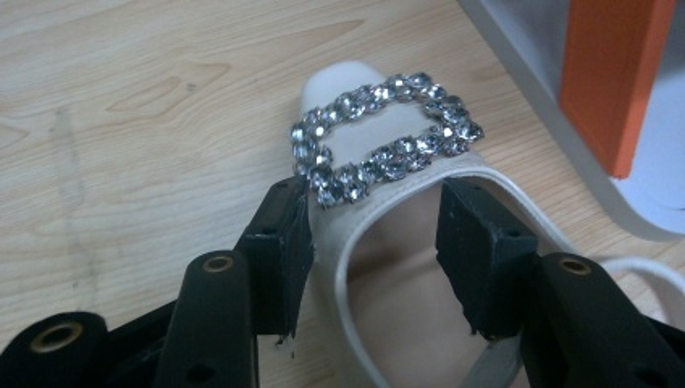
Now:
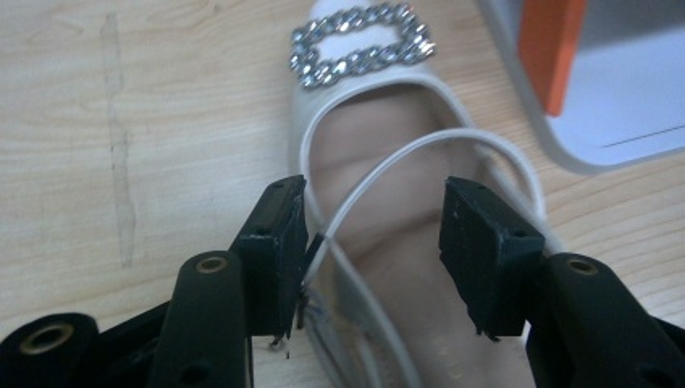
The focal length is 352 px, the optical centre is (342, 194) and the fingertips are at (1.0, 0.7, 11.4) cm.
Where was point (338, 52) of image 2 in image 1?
[358, 150]
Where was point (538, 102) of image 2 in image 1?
[597, 162]
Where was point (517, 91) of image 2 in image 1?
[564, 148]
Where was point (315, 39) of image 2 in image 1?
[321, 133]
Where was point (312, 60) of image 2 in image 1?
[326, 165]
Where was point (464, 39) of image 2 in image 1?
[487, 92]
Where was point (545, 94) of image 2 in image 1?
[607, 155]
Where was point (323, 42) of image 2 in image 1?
[334, 137]
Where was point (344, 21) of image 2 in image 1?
[354, 106]
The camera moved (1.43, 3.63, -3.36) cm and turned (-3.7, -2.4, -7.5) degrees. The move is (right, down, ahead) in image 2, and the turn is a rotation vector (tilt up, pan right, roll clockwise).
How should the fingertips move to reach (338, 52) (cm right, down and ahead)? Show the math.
In image 1: (358, 150)
Lens distortion: small
Without the rotation = (358, 150) rotated by (3.7, 2.4, 7.5) degrees = (380, 130)
Disparity in y = 130 − 52 = 78 px
Pixels from centre = 130 − 194 = -64 px
Depth = (focal length × move down − pixels from centre × move ahead) ÷ disparity = (352 × 3.63 − (-64) × (-3.36)) ÷ 78 = (1277.76 − 215.04) ÷ 78 = 1062.72 ÷ 78 = 13.6 cm
Right of the camera = (x − centre x) × depth ÷ focal length = (338 − 342) × 13.6 ÷ 352 = -0.2 cm
Down from the camera = (y − centre y) × depth ÷ focal length = (52 − 194) × 13.6 ÷ 352 = -5.5 cm
Offset = (right, down, depth) − fingertips = (-0.2, -5.5, 13.6) − (1.0, 0.7, 11.4) = (-1.2, -6.2, 2.2) cm
If I closed now, would that point be between the fingertips? no
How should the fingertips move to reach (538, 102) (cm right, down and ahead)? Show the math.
In image 1: (597, 162)
Lens distortion: small
Without the rotation = (597, 162) rotated by (3.7, 2.4, 7.5) degrees = (625, 174)
Disparity in x = 625 − 538 = 87 px
Pixels from centre = 625 − 342 = 283 px
Depth = (focal length × move right − pixels from centre × move ahead) ÷ disparity = (352 × 1.43 − 283 × (-3.36)) ÷ 87 = (503.36 − (-950.88)) ÷ 87 = 1454.24 ÷ 87 = 16.7 cm
Right of the camera = (x − centre x) × depth ÷ focal length = (538 − 342) × 16.7 ÷ 352 = 9.3 cm
Down from the camera = (y − centre y) × depth ÷ focal length = (102 − 194) × 16.7 ÷ 352 = -4.4 cm
Offset = (right, down, depth) − fingertips = (9.3, -4.4, 16.7) − (1.0, 0.7, 11.4) = (8.3, -5.1, 5.3) cm
If I closed now, would that point be between the fingertips? no
